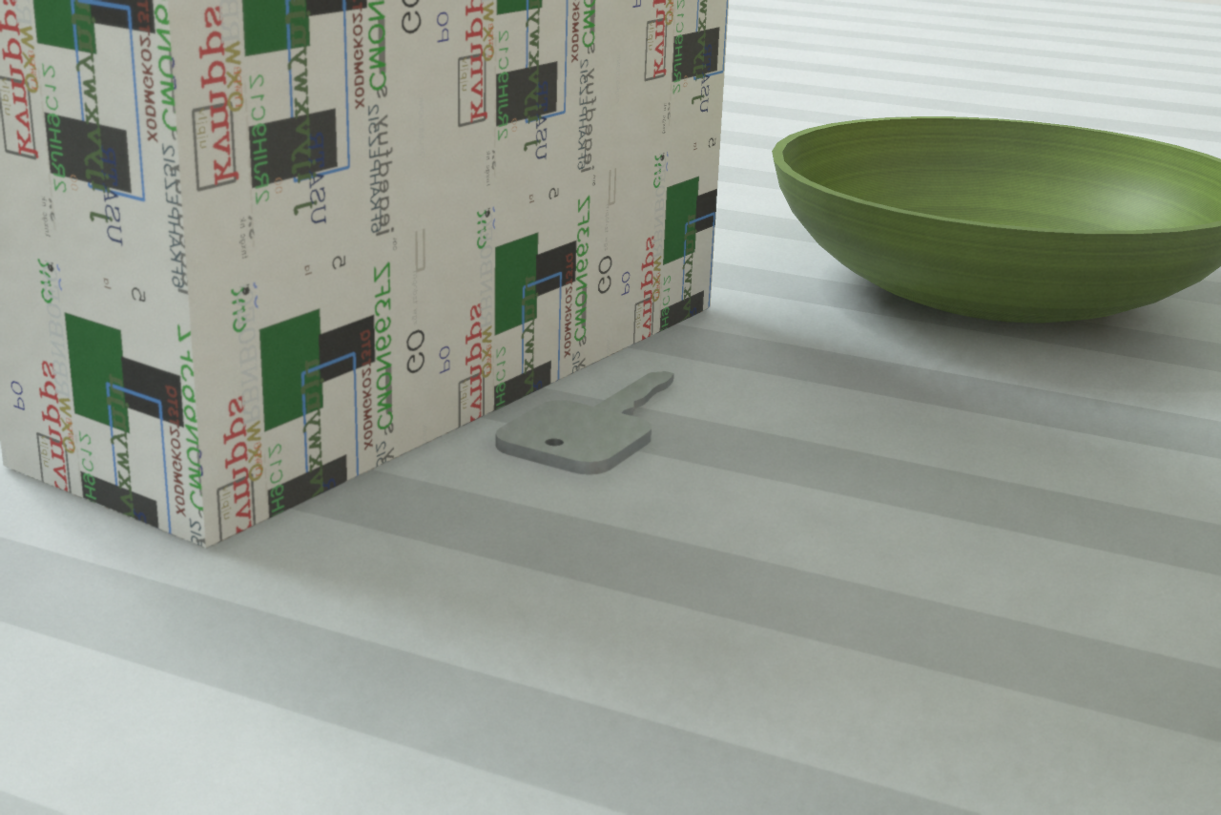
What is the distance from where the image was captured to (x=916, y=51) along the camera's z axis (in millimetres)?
847

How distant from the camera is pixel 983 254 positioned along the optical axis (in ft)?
1.273

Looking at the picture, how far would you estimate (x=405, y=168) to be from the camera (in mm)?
311

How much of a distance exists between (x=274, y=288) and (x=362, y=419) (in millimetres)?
40

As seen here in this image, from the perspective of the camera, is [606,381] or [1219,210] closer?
[606,381]

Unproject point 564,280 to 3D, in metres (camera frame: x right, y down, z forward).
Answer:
(-0.011, -0.030, 0.367)

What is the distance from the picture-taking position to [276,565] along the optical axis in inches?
11.28

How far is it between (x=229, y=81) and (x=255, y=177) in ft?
0.059

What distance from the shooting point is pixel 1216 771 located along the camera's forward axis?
237 mm

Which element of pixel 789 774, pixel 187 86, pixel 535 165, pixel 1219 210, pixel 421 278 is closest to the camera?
pixel 789 774

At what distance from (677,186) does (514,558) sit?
14.1 cm

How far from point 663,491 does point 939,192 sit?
21.8 cm

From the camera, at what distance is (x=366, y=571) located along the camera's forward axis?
286 millimetres

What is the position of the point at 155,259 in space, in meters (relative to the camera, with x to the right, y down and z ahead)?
(-0.079, -0.026, 0.274)

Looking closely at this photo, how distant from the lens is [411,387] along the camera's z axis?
1.081 feet

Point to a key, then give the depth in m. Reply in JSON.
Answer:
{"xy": [584, 429], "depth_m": 0.342}

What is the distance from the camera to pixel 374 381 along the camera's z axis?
0.319 m

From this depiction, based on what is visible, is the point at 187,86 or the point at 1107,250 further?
the point at 1107,250
